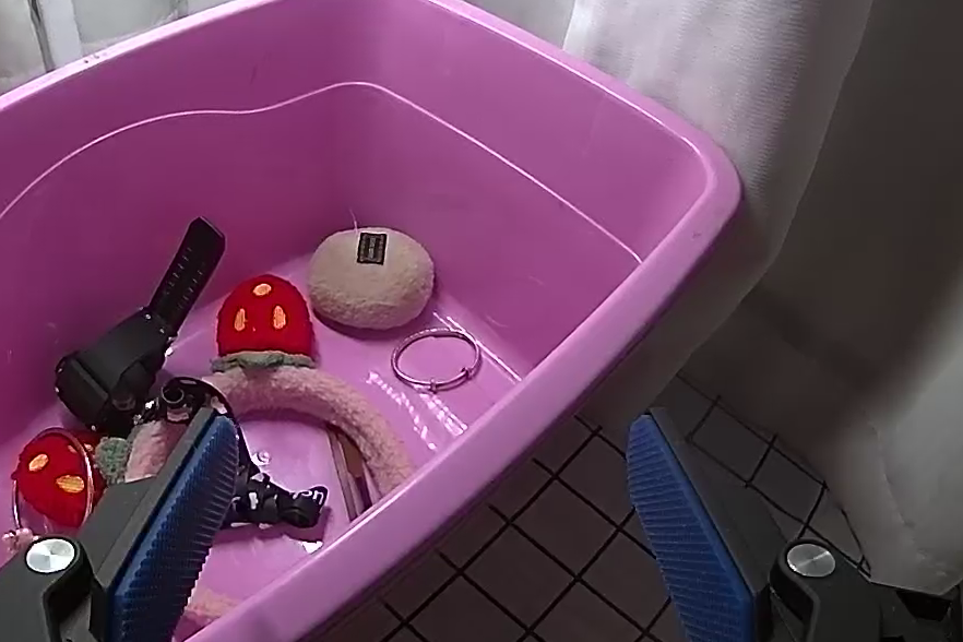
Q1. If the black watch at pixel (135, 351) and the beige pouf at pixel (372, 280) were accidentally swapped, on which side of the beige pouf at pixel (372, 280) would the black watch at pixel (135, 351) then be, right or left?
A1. right

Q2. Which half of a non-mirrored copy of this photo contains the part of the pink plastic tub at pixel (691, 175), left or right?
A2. right

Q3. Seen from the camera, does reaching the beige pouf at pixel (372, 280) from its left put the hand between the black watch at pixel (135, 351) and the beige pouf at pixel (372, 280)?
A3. yes

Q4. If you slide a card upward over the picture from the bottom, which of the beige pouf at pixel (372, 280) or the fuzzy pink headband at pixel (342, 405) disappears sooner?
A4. the fuzzy pink headband

